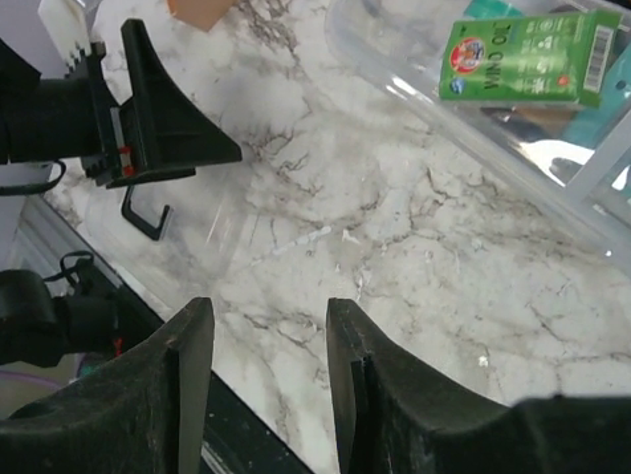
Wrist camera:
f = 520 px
Which direction, right or left, in the image should the marble be carried to place it onto the green-labelled packet seen at (546, 60)?
Right.
Does `assert z(the green-labelled packet seen at (546, 60)) >= z(the marble)` pass, with z the distance along the camera's optical axis?
No.
Suppose the marble is dragged straight away from the green-labelled packet seen at (546, 60). Which way does it move in the camera's view, left or right?
Left.
In a depth map coloured red for near and blue for far, would the green-labelled packet seen at (546, 60) be bluer than the marble?
No.
If this photo were turned upside down, which would then appear higher in it: the marble or the green-labelled packet seen at (546, 60)?
The marble.
If you slide a sheet of paper up over the printed photo from its bottom edge, which of the green-labelled packet seen at (546, 60) or the marble gets hidden first?
The marble.
